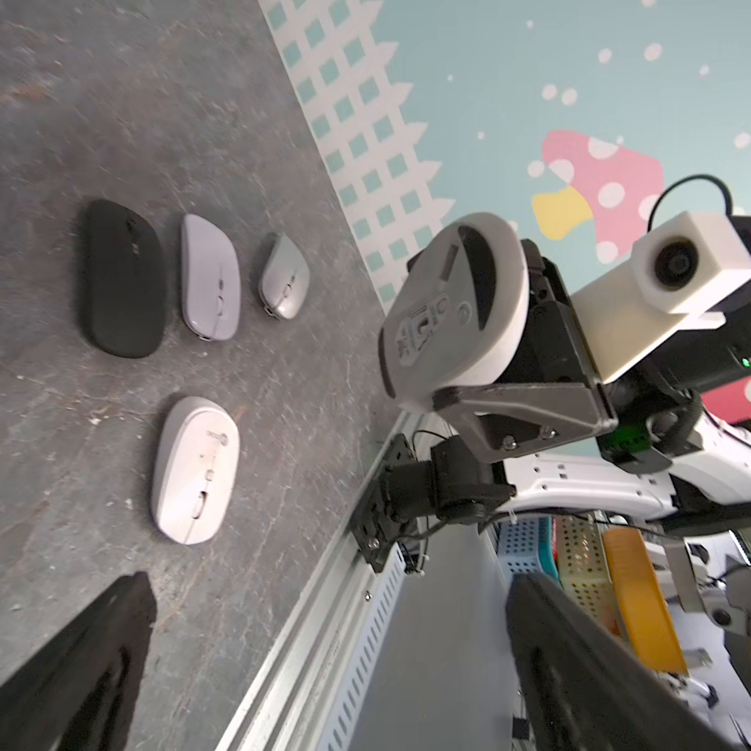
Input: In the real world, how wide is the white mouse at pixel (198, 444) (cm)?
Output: roughly 5.7cm
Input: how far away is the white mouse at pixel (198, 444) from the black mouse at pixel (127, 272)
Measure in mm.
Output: roughly 122mm
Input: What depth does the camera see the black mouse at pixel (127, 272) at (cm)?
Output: roughly 29.1cm
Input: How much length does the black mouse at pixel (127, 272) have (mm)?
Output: roughly 105mm
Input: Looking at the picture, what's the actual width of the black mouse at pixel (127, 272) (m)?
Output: roughly 0.055m
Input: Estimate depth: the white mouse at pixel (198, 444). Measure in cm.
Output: roughly 29.3cm
